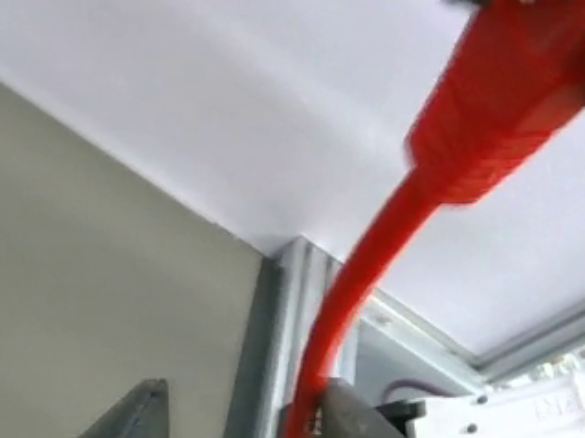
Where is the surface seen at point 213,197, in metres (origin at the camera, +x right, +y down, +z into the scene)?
(-0.080, -0.021, 0.725)

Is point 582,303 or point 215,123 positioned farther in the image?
point 582,303

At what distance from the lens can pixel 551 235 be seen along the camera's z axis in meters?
0.73

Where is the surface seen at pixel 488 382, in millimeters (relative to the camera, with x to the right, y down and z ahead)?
(226, 189, 831)

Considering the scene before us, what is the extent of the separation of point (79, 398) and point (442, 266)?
42.2cm

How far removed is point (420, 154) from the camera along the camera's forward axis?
95 millimetres

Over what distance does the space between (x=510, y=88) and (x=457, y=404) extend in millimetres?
420

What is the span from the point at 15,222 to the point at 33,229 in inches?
0.60

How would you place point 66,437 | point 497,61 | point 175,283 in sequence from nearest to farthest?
point 497,61 → point 66,437 → point 175,283

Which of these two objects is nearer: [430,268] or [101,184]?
[101,184]

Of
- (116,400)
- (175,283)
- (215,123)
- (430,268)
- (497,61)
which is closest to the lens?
(497,61)

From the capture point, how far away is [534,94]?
0.08 meters

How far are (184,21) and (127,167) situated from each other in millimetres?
141

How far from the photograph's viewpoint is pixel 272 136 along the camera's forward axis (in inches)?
27.52

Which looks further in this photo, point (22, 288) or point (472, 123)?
point (22, 288)

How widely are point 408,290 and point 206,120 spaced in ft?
0.95

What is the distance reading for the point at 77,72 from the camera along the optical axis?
66.3 cm

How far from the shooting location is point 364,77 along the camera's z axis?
0.65 m

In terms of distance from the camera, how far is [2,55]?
2.082ft

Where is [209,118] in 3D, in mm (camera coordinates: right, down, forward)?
(-79, -94, 691)

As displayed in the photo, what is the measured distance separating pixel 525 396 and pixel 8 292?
0.36 meters

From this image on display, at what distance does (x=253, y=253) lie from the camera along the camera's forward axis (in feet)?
2.38

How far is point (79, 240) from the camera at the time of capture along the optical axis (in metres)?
0.58
